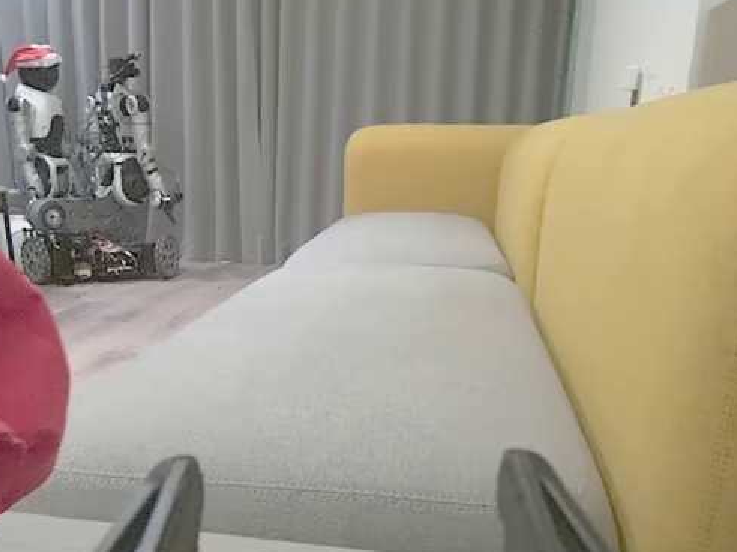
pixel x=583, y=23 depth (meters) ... 3.4
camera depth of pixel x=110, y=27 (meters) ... 3.8
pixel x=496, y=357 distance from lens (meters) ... 0.9
